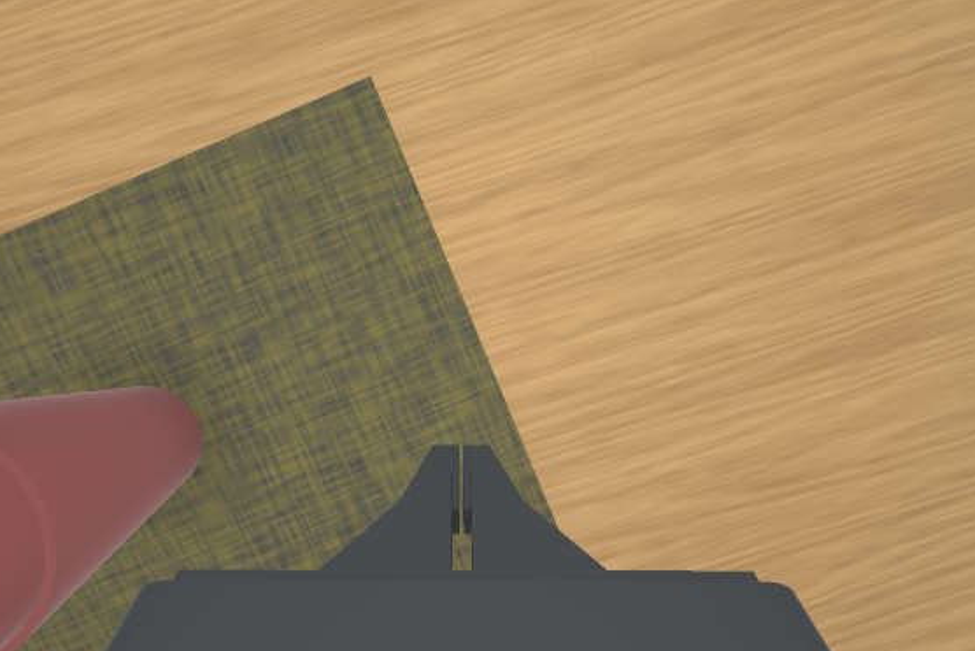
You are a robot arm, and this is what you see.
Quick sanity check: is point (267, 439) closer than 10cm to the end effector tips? nope
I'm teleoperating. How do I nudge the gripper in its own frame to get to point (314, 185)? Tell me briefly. Move the gripper 7.1cm to the left, 5.0cm up and 13.1cm forward.
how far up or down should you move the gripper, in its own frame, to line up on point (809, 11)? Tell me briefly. 12.2cm up relative to the gripper axis.
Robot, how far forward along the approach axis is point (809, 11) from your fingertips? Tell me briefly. Point (809, 11) is 17.7cm ahead.
